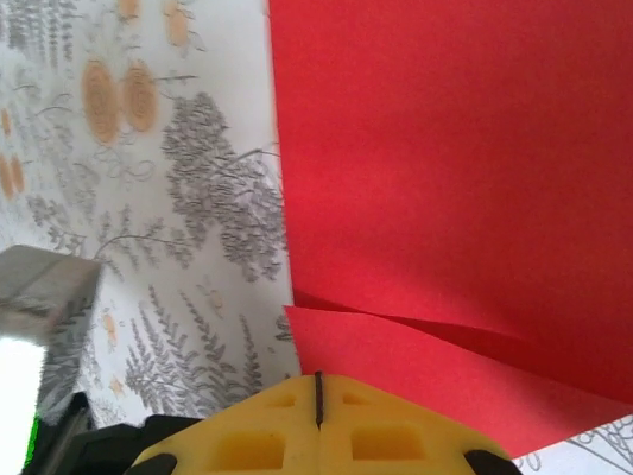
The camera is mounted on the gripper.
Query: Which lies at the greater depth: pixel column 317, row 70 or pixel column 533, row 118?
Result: Pixel column 317, row 70.
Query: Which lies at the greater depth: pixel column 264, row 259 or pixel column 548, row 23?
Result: Pixel column 264, row 259.
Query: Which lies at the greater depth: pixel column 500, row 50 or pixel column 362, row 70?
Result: Pixel column 362, row 70.
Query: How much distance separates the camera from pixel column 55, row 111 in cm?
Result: 26.5 cm.
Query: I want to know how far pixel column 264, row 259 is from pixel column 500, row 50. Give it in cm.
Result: 9.7 cm.
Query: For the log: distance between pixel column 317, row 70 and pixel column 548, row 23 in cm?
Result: 5.8 cm.
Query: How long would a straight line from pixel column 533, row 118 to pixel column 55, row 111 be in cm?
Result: 26.8 cm.
